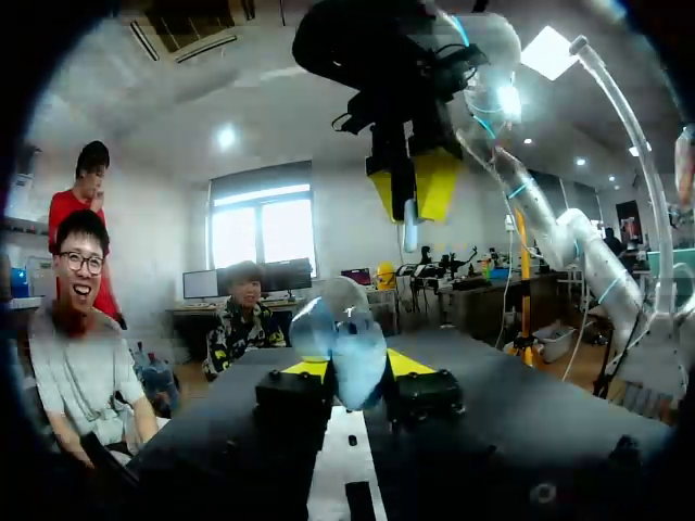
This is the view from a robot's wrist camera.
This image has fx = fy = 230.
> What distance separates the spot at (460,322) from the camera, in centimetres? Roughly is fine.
Approximately 150cm.
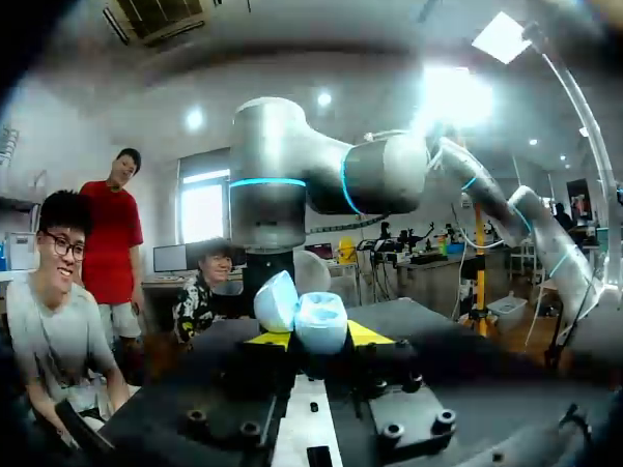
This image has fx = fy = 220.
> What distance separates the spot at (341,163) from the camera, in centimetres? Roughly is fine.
Approximately 24cm.
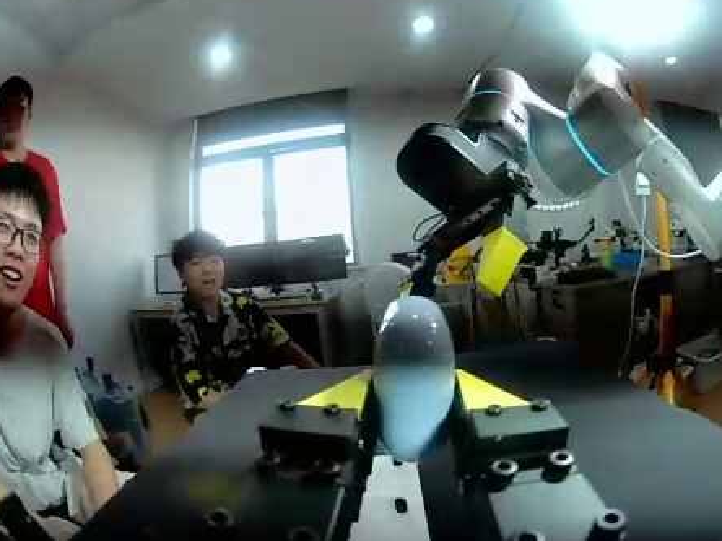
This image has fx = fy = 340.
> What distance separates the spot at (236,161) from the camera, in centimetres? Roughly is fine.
Approximately 292cm.
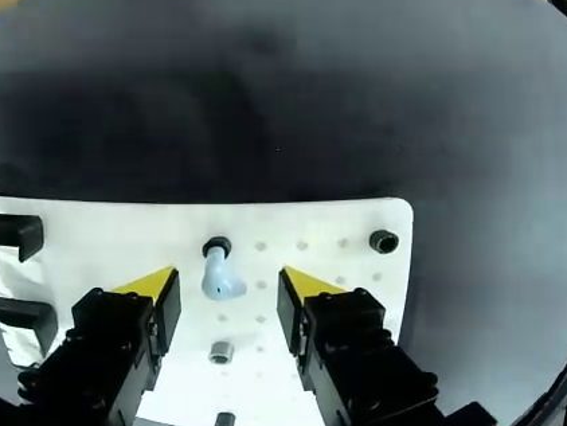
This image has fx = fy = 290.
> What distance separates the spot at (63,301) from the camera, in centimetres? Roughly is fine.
Approximately 14cm.
